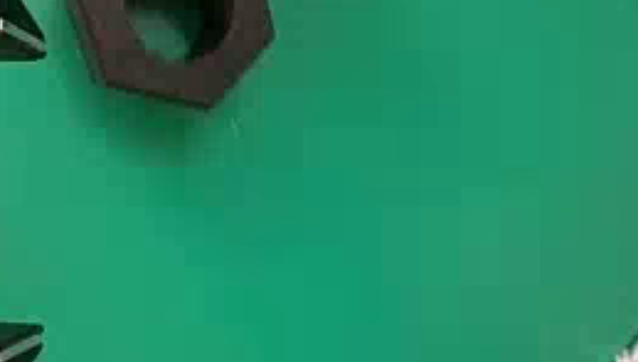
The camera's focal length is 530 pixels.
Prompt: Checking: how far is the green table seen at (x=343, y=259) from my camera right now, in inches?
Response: about 14.8 in

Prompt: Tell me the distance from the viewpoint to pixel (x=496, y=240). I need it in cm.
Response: about 44.8 cm

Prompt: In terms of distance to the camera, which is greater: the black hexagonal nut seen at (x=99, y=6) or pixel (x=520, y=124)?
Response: pixel (x=520, y=124)

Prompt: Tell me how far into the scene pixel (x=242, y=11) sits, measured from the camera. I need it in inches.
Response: about 10.2 in

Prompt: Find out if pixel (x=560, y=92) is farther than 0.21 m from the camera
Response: yes

